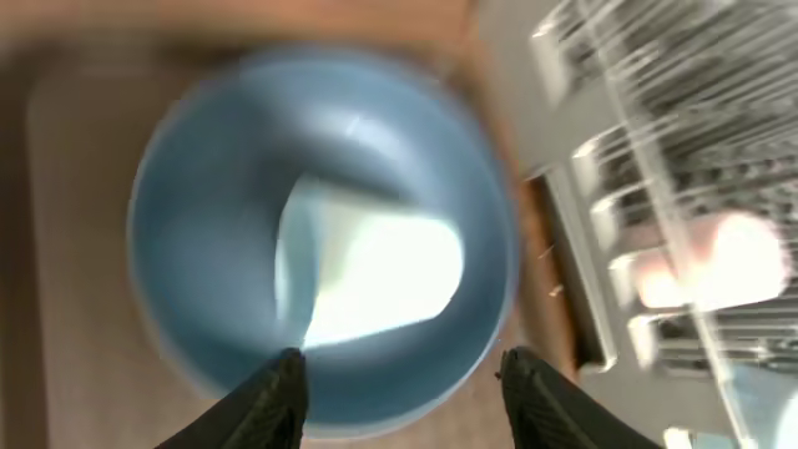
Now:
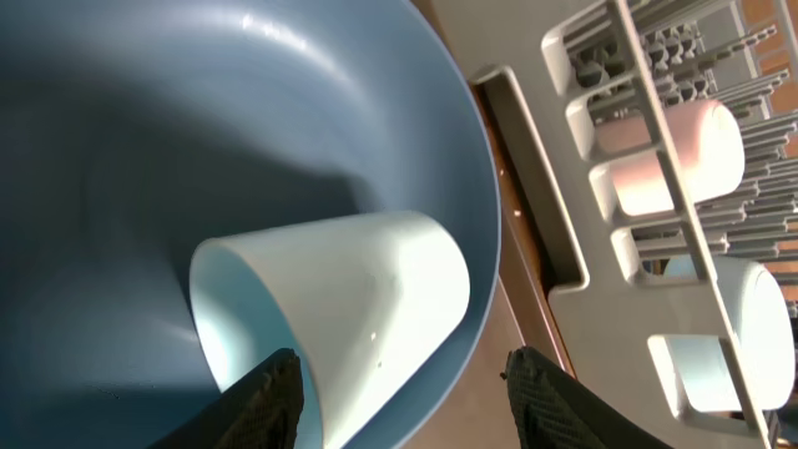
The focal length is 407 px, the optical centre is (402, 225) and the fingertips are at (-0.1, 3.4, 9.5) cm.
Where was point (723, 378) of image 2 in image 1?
out of view
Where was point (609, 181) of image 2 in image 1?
[628, 274]
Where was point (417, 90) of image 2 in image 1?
[463, 179]
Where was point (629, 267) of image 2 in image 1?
[646, 355]
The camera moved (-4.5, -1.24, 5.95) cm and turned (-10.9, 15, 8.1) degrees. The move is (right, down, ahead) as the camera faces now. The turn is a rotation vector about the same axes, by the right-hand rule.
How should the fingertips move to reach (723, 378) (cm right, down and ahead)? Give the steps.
Same point in image 1: out of view, so can't triangulate
Depth ≈ 23.2 cm
Right of the camera ≈ 18.6 cm
Down from the camera ≈ 8.9 cm
Offset = (right, down, depth) - fingertips = (18.6, 8.9, 23.2) - (-0.1, 3.4, 9.5) = (18.7, 5.5, 13.7) cm
Would the fingertips close on that exact spot? no
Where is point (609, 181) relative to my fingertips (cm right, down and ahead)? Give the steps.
Same point in image 1: (628, 274)
Lens distortion: small
With the camera's turn undone = (628, 274) rotated by (10.9, -15, -8.1) degrees = (503, 173)
Shift in x = 503 - 609 = -106 px
Pixels from centre = 503 - 402 = 101 px
Depth = (focal length · move right - pixels from centre · move ahead) / shift = (407 · (-4.5) - 101 · 5.95) / (-106) = (-1831.5 - 600.95) / (-106) = -2432.45 / (-106) = 22.9 cm
Right of the camera ≈ 11.8 cm
Down from the camera ≈ -2.5 cm
Offset = (right, down, depth) - fingertips = (11.8, -2.5, 22.9) - (-0.1, 3.4, 9.5) = (11.9, -5.9, 13.4) cm
Would the fingertips close on that exact spot? no
